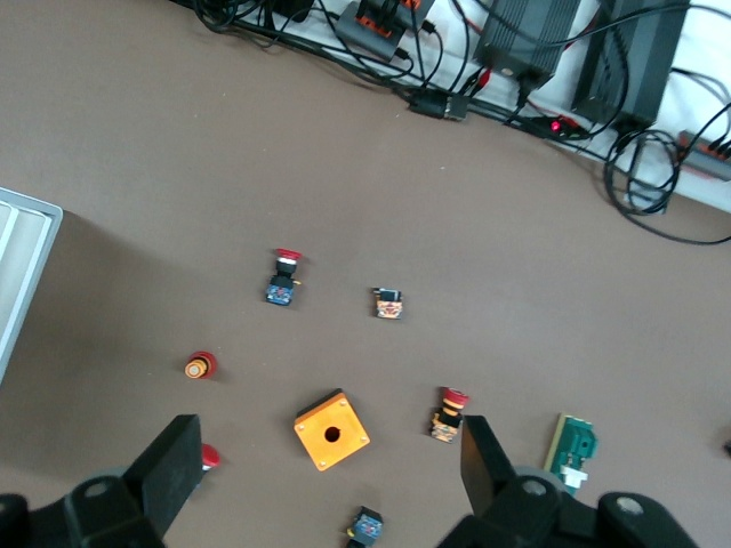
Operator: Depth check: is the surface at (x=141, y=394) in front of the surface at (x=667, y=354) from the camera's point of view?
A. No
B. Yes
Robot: B.
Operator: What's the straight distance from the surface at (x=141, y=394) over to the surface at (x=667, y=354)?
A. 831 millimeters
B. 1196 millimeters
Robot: A.
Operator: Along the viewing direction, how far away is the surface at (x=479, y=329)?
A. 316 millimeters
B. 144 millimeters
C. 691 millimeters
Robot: C.
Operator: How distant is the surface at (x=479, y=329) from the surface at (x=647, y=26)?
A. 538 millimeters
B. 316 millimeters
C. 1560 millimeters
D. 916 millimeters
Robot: A.
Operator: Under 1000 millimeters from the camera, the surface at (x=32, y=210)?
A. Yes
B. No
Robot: A.
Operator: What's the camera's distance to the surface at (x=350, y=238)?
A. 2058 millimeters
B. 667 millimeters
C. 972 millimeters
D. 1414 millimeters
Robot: B.
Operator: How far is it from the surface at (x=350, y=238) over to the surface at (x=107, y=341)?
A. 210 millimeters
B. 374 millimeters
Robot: B.
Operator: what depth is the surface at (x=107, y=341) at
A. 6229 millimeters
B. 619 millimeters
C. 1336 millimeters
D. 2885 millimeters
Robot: B.
